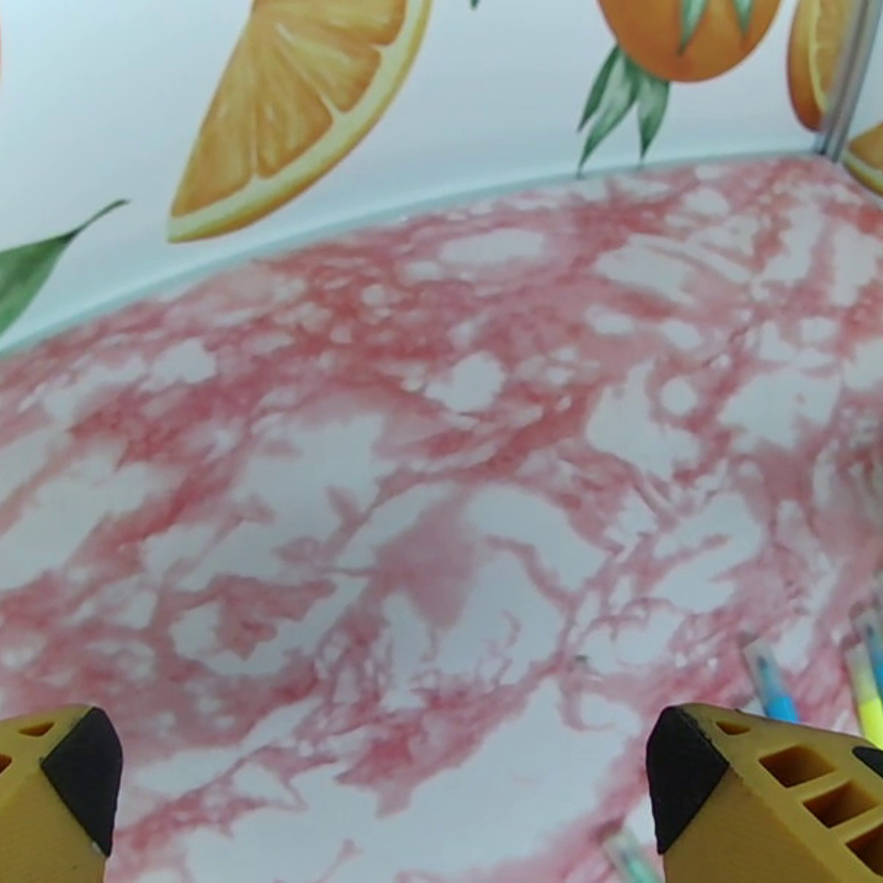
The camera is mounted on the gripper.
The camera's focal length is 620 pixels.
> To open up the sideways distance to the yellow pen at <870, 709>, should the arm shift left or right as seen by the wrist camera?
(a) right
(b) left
(b) left
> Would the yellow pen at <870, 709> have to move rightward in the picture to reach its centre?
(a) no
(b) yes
(a) no
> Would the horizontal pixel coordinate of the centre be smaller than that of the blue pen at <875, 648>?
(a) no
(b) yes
(b) yes
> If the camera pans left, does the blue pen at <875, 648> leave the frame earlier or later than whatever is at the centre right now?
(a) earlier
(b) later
(a) earlier
